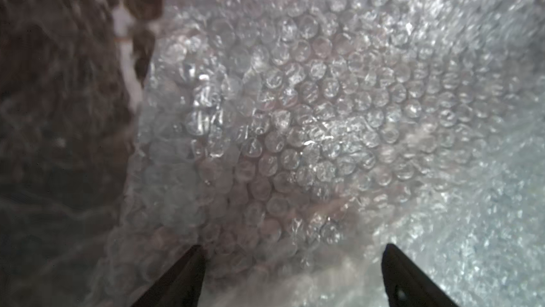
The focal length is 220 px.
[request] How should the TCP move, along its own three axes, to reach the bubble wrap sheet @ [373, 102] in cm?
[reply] 4.3 cm right, 5.0 cm up and 4.7 cm forward in the hand's frame.
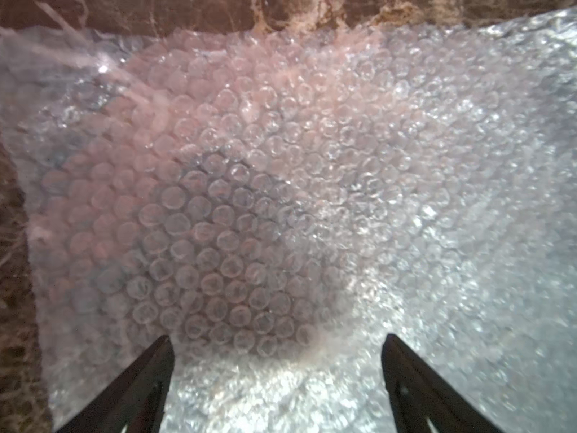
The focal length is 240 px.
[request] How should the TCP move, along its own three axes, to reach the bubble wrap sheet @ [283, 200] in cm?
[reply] 0.3 cm right, 3.8 cm up and 4.5 cm forward in the hand's frame.
